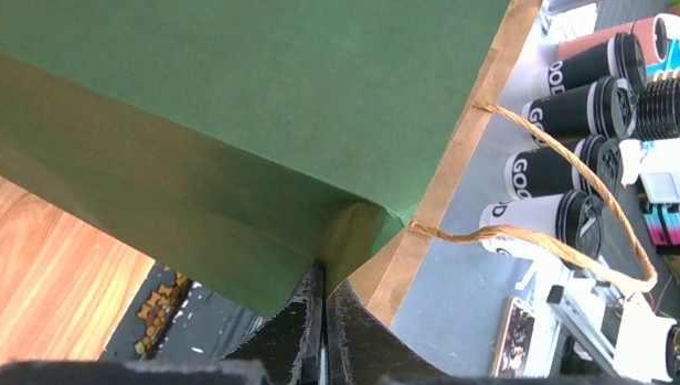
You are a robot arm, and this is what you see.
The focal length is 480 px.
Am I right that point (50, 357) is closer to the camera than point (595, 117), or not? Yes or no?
Yes.
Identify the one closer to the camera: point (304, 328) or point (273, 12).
Point (304, 328).
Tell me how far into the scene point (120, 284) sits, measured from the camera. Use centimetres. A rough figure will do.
31 cm.
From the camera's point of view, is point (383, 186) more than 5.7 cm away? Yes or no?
Yes.
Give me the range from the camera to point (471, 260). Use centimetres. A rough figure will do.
59 cm.
